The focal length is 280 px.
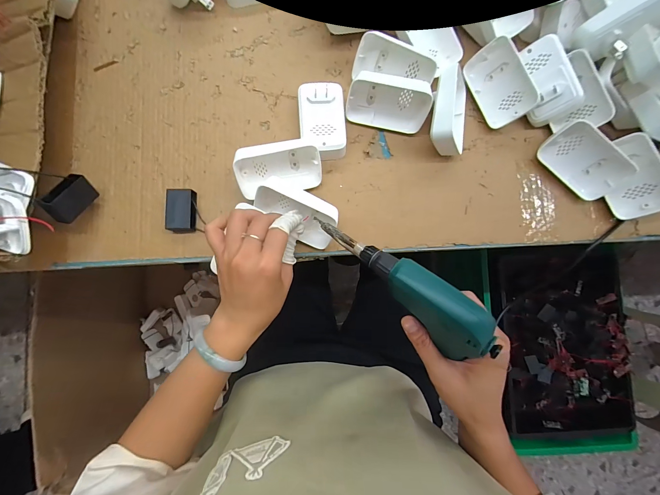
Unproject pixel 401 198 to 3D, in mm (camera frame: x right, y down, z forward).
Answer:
(91, -63, 364)

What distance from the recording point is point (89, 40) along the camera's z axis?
362 mm

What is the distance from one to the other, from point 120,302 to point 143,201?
779mm

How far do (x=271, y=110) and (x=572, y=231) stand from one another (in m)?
0.422

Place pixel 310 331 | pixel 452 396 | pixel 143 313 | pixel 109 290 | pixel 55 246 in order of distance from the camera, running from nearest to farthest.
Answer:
pixel 452 396, pixel 55 246, pixel 310 331, pixel 109 290, pixel 143 313

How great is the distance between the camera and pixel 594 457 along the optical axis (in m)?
1.104

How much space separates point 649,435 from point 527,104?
1.574 meters

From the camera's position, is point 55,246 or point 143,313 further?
point 143,313

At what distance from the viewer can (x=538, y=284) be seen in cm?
77.6

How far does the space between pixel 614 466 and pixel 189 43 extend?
73.18 inches

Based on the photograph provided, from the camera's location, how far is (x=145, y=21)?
0.370 meters

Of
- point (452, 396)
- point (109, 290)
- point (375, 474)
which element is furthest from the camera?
point (109, 290)

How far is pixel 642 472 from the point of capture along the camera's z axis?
3.564 ft

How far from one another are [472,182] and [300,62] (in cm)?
27.6

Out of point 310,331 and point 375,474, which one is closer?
point 375,474

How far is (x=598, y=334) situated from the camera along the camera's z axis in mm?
777

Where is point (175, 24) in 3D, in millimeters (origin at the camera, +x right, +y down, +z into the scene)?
(-204, -294, 372)

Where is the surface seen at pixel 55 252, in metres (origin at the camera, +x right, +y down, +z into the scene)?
(-0.323, 0.005, 0.333)

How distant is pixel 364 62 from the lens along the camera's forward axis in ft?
1.179

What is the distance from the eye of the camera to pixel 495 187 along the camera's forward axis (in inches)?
14.36

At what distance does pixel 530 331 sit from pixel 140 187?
97.8 cm

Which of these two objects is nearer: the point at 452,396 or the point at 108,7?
the point at 452,396

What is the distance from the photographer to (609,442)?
0.795 metres
